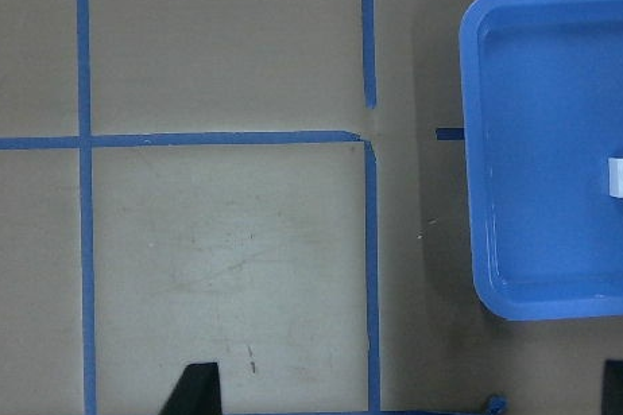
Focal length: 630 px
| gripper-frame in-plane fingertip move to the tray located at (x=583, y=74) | 16.9 centimetres right / 7.4 centimetres up |
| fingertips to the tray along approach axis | 38.2 centimetres |
